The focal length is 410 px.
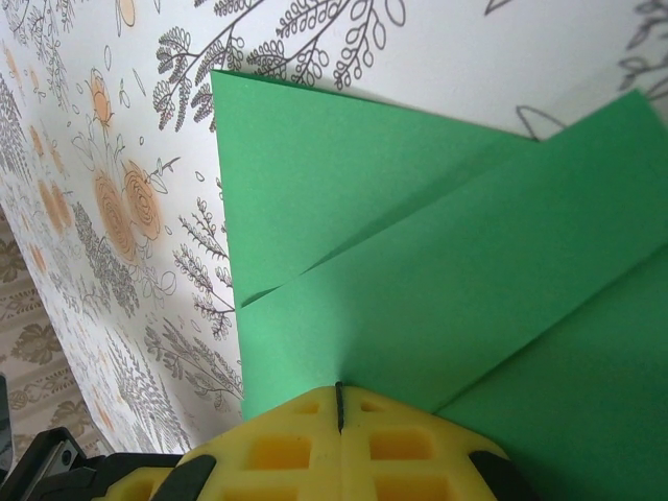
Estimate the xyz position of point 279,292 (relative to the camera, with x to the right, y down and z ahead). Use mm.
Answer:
(-14, 10, 95)

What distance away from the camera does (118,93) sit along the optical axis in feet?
0.427

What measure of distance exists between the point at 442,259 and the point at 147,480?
0.148m

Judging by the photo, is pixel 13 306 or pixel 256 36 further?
pixel 13 306

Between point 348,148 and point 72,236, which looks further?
point 72,236

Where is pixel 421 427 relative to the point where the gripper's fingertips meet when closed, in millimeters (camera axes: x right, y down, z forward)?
(13, -5, -23)

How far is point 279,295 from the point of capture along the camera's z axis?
9.6 centimetres

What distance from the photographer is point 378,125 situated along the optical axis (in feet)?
0.202

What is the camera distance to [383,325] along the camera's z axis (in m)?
0.075

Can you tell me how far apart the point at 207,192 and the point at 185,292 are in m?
0.053

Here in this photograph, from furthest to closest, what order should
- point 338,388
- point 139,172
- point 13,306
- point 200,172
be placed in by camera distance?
point 13,306
point 139,172
point 200,172
point 338,388

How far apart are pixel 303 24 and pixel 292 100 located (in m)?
0.012

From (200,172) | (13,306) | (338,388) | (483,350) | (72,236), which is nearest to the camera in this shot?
(483,350)

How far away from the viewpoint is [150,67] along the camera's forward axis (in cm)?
10.9

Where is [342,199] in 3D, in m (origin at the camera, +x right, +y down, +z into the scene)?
(0.001, -0.009, 0.072)

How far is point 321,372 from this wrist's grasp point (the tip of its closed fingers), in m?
0.009

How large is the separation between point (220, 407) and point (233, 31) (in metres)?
0.136

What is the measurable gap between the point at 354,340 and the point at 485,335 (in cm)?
2.9

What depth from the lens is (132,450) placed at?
16.08 inches

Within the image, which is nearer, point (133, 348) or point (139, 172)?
point (139, 172)

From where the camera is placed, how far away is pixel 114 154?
0.152 m

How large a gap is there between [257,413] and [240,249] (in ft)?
0.185

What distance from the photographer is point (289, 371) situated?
103 millimetres

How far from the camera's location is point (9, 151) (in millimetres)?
335

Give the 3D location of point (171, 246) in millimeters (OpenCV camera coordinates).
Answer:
(-57, -1, 141)

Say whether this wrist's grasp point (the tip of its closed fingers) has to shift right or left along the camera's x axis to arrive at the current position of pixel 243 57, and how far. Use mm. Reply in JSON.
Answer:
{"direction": "left", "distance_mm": 20}

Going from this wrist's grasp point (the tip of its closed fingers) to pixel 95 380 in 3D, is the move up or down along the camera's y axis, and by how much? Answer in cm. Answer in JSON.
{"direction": "down", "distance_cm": 10.4}
